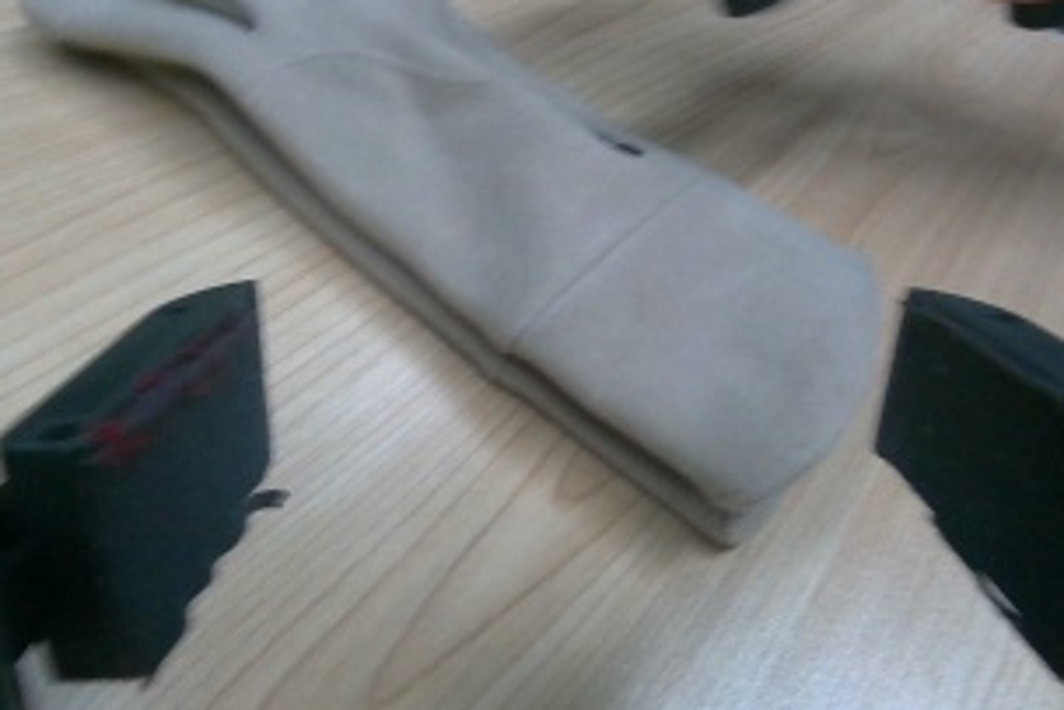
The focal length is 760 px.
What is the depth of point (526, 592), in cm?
13.5
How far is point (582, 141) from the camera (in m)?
0.19
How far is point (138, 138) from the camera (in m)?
0.20
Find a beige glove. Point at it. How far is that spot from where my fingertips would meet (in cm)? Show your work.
Where the fingertips would meet: at (568, 351), depth ≈ 11.4 cm
Beige glove: at (624, 288), depth ≈ 16.5 cm
Forward = object depth - fingertip depth = 16.5 - 11.4 = 5.1 cm
Right of the fingertips ≈ 1.6 cm
Down from the fingertips ≈ -1.0 cm
Straight-line distance = √(forward² + right² + down²) = √(5.1² + 1.6² + (-1.0)²) = 5.4 cm
